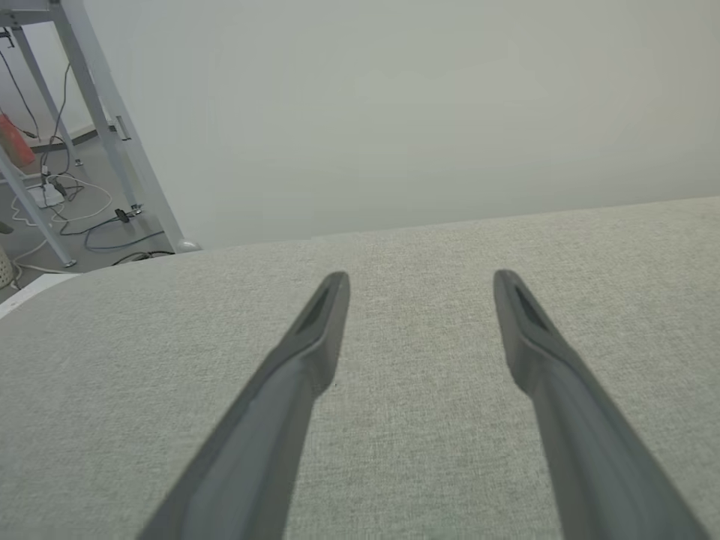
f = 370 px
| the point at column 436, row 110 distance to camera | 0.505 metres |
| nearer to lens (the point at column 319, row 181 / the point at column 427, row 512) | the point at column 427, row 512 |
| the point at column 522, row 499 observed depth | 0.150 metres |
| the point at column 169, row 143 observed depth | 0.575 metres |
